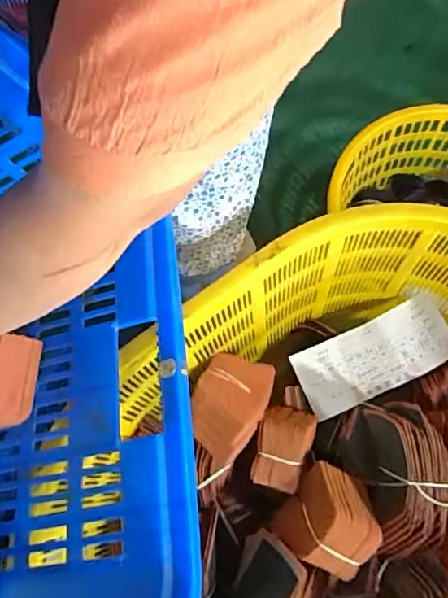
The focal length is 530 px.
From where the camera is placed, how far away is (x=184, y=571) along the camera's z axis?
424mm

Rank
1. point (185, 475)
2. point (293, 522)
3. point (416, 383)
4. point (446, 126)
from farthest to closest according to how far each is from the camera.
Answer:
point (446, 126) > point (416, 383) > point (293, 522) > point (185, 475)

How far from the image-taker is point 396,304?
2.437 feet

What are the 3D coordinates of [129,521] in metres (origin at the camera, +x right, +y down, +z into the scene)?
(-0.077, 0.182, 0.454)

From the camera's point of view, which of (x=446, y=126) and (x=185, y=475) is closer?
(x=185, y=475)

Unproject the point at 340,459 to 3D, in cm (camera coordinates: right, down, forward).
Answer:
(14.9, 19.9, 67.8)

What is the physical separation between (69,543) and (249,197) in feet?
1.268

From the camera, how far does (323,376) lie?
2.331 ft

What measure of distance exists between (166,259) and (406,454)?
33.2cm

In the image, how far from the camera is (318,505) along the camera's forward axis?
591mm

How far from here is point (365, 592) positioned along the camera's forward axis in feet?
1.997

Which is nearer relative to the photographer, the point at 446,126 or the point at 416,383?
the point at 416,383

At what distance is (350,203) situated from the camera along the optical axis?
3.743ft

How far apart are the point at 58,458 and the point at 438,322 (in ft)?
1.574

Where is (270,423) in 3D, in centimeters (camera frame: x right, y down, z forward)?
(5.6, 14.3, 63.2)

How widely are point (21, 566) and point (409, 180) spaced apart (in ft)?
3.407

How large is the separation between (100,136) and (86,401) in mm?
343

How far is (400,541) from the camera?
569 millimetres

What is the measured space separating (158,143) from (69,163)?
4.6cm

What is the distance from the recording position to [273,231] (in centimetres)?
130.4

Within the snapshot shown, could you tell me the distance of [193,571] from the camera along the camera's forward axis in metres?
0.424

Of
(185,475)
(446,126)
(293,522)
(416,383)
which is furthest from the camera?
(446,126)
